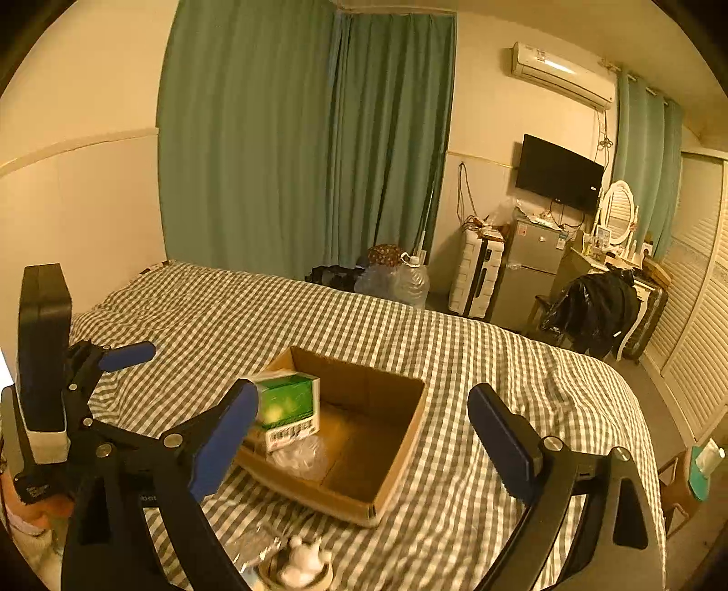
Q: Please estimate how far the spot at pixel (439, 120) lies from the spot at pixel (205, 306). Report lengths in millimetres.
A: 2064 mm.
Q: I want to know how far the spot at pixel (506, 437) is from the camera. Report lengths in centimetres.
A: 7.6 cm.
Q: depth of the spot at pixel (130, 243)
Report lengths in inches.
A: 25.5 in.
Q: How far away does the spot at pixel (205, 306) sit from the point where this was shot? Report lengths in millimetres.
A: 644 mm.
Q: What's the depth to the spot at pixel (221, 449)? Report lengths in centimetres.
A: 7.3 cm.
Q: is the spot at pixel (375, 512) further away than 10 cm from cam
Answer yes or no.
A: Yes.
